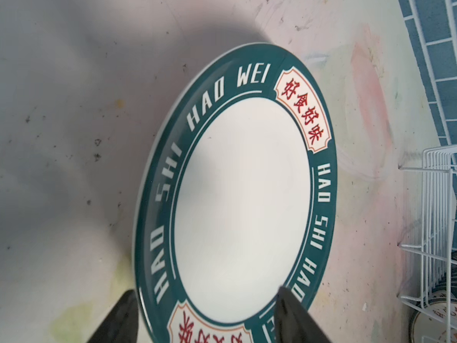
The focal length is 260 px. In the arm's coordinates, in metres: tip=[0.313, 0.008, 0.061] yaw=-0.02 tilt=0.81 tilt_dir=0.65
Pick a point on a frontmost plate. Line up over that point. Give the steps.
Frontmost plate: at (239, 185)
Where the gripper would land: (162, 272)
Gap right in the picture ~ 0.065 m
Gap up in the picture ~ 0.029 m
Picture right, in the arm's axes = (cos(yaw), sin(yaw)) = (cos(-0.02), sin(-0.02)) = (1.000, -0.020)
Picture up, in the arm's axes = (-sin(yaw), cos(yaw)) = (0.020, 1.000)
Move = gap right * picture right + gap up * picture up = 0.065 * (1.000, -0.020) + 0.029 * (0.020, 1.000) = (0.066, 0.028) m
Goal = tip + move = (0.313, 0.008) + (0.066, 0.028) = (0.379, 0.036) m
Length of the move = sqrt(0.066**2 + 0.028**2) = 0.072 m
Lined up before moving (within 0.02 m)? 0.072 >= 0.02, so no
